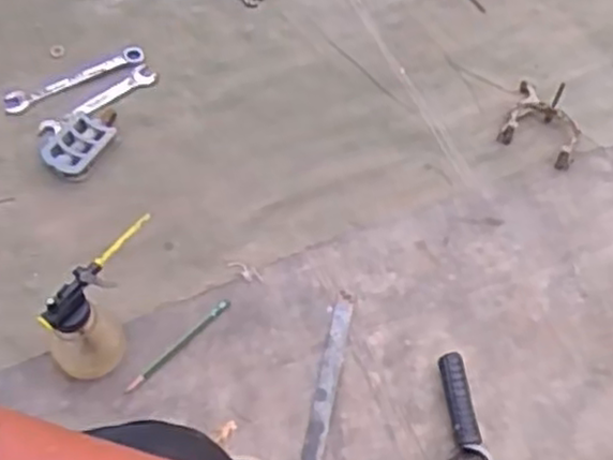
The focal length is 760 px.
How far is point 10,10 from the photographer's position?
3.676 feet

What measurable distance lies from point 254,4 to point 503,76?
394mm

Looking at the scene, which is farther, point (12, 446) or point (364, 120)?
point (364, 120)

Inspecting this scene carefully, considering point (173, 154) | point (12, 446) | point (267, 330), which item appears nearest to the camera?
point (12, 446)

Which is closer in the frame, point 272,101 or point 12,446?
point 12,446

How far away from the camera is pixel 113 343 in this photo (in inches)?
35.12

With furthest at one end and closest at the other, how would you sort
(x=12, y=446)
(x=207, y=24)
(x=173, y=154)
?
(x=207, y=24)
(x=173, y=154)
(x=12, y=446)

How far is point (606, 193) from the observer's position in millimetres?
998

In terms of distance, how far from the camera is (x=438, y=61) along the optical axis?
3.529 feet

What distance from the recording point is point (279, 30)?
113.2 cm

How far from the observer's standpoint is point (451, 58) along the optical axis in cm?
108.1

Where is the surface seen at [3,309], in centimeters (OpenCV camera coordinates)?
(-35.6, 9.3, 90.2)

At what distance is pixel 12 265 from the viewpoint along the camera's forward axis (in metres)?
0.918

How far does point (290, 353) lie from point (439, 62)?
475mm

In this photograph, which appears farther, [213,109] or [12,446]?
[213,109]

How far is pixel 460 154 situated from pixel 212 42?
0.395 meters

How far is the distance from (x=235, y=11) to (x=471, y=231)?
49.8 cm

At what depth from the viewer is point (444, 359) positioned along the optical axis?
87.2 cm

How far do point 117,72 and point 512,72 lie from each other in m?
0.566

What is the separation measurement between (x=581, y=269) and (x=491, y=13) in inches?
16.74

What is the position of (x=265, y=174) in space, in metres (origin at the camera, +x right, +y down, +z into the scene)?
(-0.055, -0.075, 1.014)

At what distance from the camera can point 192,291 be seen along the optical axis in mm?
920

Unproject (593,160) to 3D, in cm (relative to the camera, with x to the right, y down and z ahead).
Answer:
(38.8, -9.4, 101.3)
